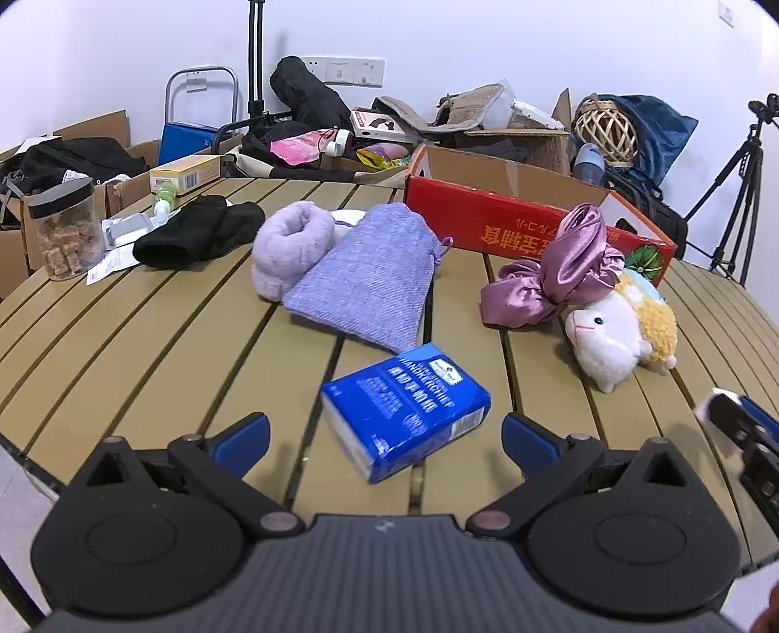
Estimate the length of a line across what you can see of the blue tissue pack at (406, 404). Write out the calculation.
Real size ≈ 5.6 cm
Edges: (384, 360), (431, 452)
Size in the image = √((431 - 384)² + (452 - 360)²) = 103 px
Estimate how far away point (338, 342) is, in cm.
24.9
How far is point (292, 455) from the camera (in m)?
0.175
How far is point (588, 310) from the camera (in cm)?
22.9
